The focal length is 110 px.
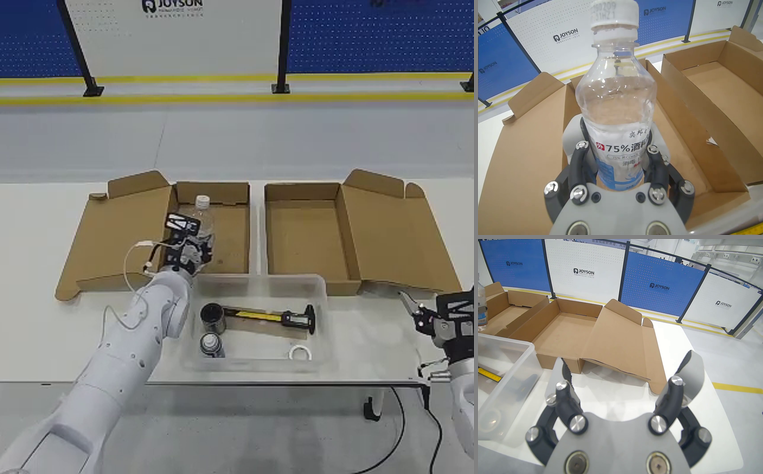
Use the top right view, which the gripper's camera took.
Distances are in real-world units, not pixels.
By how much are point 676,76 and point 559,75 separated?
2435 millimetres

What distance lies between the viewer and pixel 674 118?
0.23 m

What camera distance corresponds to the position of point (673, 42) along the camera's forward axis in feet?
6.67

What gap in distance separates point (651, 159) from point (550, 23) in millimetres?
2298

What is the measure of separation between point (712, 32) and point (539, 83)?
11.025 ft

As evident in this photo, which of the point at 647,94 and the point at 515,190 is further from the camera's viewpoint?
the point at 515,190

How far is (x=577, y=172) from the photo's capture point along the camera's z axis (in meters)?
0.07

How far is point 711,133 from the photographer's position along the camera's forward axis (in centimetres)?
18.9

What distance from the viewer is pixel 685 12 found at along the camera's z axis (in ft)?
5.55

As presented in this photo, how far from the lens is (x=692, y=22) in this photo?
72.09 inches

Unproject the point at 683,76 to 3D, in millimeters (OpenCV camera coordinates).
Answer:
(137, -98, 220)

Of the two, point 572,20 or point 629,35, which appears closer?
point 629,35

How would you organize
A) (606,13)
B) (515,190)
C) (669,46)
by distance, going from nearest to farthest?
1. (606,13)
2. (515,190)
3. (669,46)

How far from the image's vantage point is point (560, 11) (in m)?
1.40

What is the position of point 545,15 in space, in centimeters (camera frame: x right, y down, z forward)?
(-106.1, -152.6, 138.6)

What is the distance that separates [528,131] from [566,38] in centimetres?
210.1

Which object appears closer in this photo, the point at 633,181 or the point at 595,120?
the point at 595,120

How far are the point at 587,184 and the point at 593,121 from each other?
0.04 meters

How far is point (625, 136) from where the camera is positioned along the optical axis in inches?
3.06

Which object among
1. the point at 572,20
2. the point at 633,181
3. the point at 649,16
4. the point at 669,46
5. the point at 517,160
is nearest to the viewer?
the point at 633,181

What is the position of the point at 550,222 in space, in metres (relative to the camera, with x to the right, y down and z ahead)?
(-0.085, 0.126, 0.122)

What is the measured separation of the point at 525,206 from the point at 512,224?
39mm

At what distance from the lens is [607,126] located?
0.07 metres
